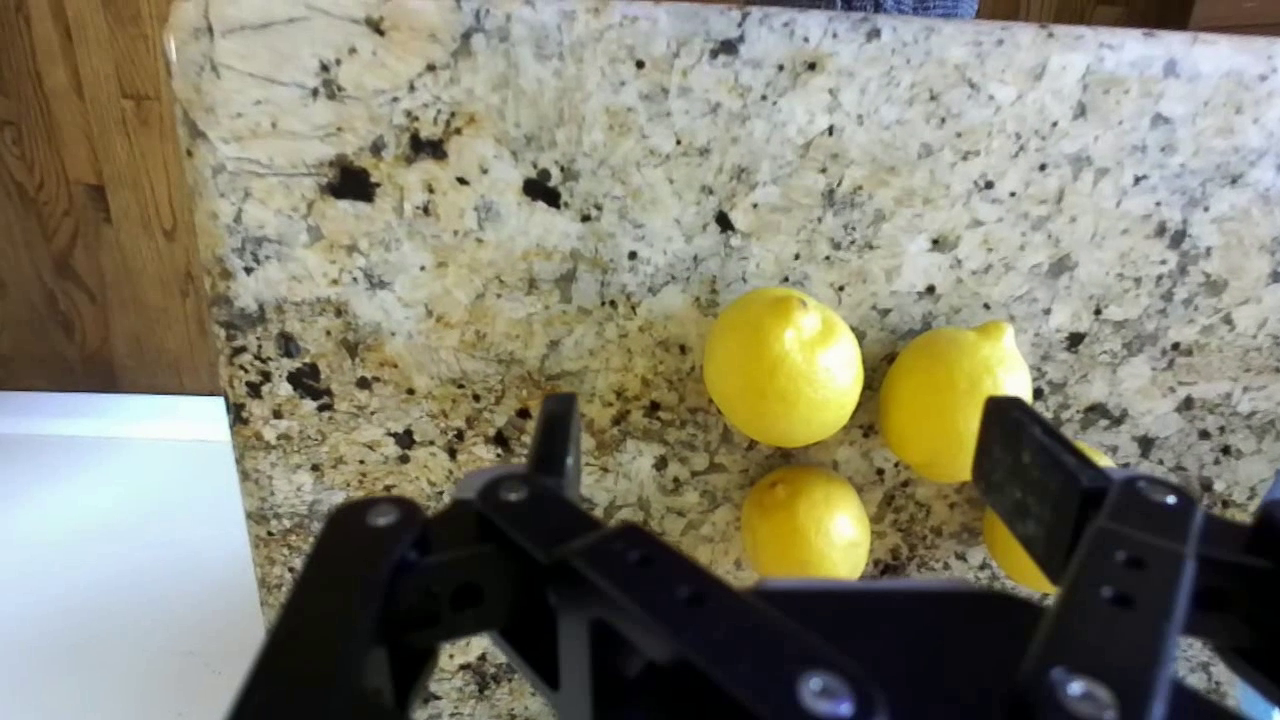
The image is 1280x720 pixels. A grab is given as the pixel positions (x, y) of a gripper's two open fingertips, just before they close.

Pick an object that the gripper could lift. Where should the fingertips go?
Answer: [[687, 399], [871, 316]]

